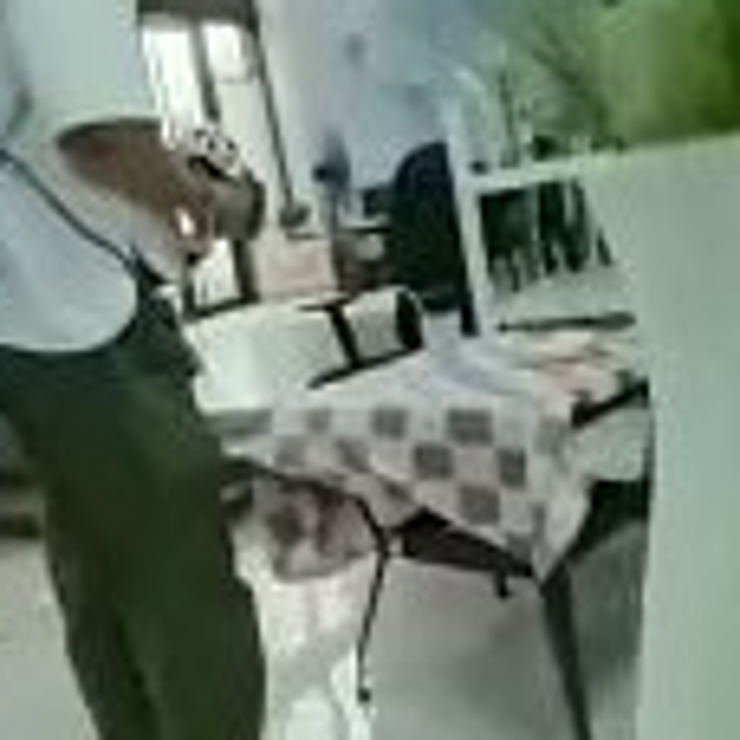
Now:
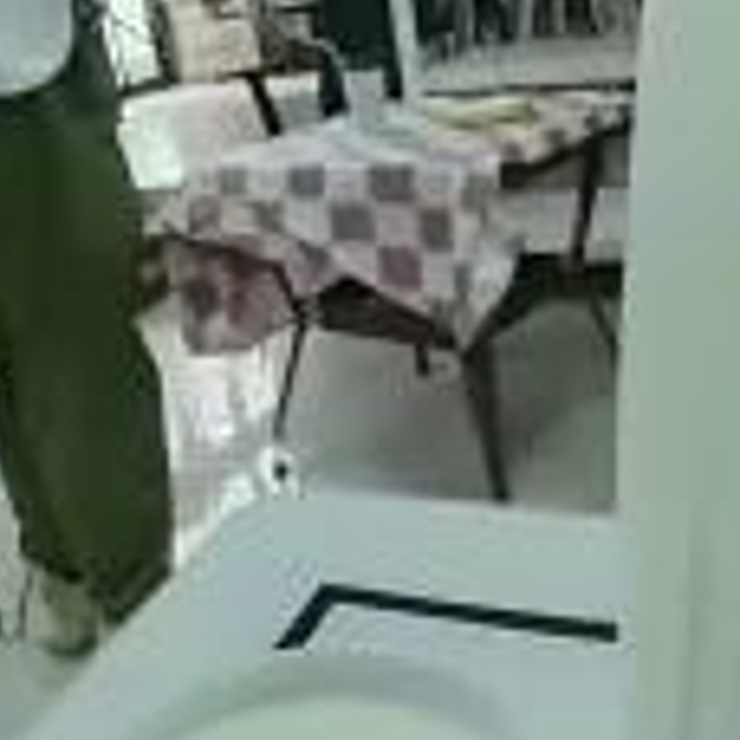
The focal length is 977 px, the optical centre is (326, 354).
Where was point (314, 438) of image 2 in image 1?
[396, 658]
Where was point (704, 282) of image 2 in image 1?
[666, 739]
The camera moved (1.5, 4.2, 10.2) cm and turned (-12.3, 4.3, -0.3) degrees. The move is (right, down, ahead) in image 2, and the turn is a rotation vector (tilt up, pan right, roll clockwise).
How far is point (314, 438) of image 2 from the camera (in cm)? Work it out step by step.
Same point in image 1: (396, 658)
Lens distortion: too large to triangulate
Depth by eye ≈ 214.2 cm
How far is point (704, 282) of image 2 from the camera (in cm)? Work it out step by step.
Same point in image 1: (666, 739)
Lens distortion: too large to triangulate
Depth by eye ≈ 8.9 cm
